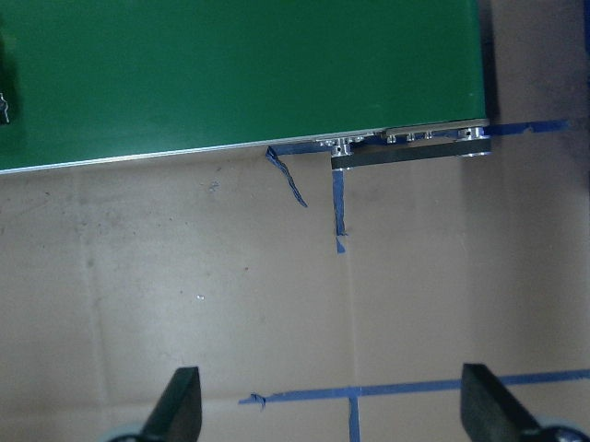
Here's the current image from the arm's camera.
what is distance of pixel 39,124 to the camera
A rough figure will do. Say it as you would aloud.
thirty-four centimetres
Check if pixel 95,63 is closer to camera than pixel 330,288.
yes
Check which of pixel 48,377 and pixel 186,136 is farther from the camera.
pixel 48,377
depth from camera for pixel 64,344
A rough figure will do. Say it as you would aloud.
forty-three centimetres
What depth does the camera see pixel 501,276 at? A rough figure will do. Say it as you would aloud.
forty-one centimetres
